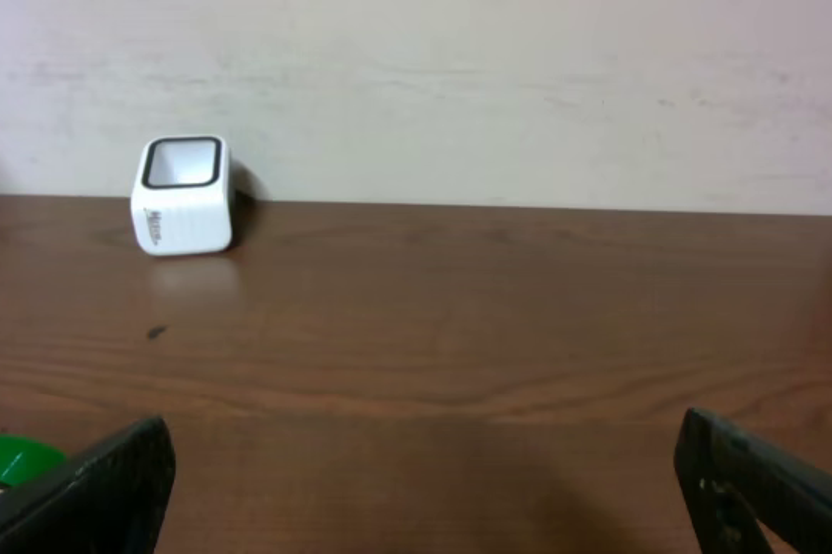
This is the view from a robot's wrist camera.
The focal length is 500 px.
Measured at the fingertips, my distance to the green lid is 8 inches.
